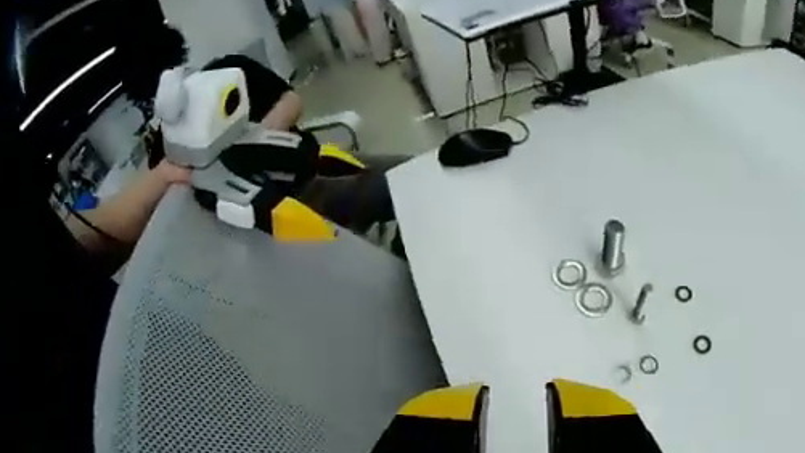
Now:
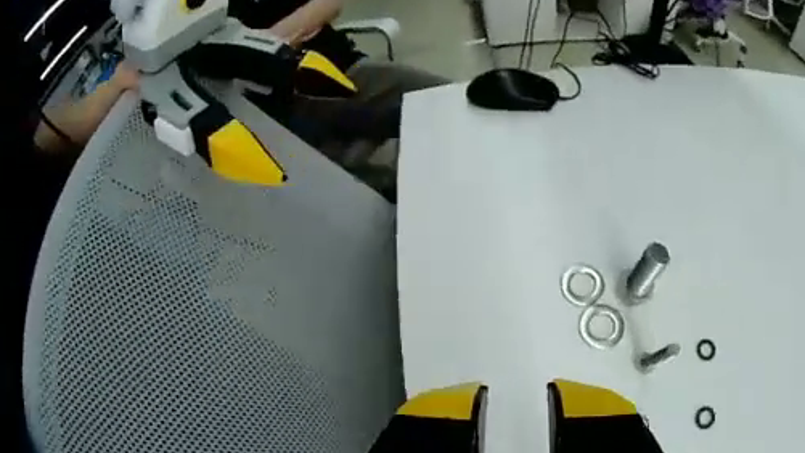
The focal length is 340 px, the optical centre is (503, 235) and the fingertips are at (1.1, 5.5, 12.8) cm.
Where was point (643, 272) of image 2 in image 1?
[610, 246]
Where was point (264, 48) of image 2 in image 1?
[285, 144]
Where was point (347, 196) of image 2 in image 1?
[366, 255]
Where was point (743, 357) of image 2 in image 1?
[717, 291]
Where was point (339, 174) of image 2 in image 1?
[356, 241]
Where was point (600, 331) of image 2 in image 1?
[593, 303]
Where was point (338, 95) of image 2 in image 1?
[350, 173]
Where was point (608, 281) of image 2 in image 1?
[588, 266]
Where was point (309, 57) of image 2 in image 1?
[324, 146]
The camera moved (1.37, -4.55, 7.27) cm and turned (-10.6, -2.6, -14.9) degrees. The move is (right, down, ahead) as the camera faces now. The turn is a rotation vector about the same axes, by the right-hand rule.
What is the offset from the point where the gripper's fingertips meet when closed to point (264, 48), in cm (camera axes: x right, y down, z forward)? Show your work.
In image 1: (285, 144)
Lens distortion: too large to triangulate
Depth ≈ 15.8 cm
Right of the camera ≈ -15.9 cm
Down from the camera ≈ -12.4 cm
From the fingertips = (right, down, depth) − fingertips = (-15.9, -12.4, 15.8) − (1.1, 5.5, 12.8) = (-17.0, -17.9, 3.0) cm
Between the fingers? no
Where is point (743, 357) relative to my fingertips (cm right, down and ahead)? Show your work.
In image 1: (717, 291)
Lens distortion: too large to triangulate
Depth ≈ 22.3 cm
Right of the camera ≈ 20.5 cm
Down from the camera ≈ 10.5 cm
From the fingertips = (right, down, depth) − fingertips = (20.5, 10.5, 22.3) − (1.1, 5.5, 12.8) = (19.4, 5.0, 9.5) cm
Between the fingers? no
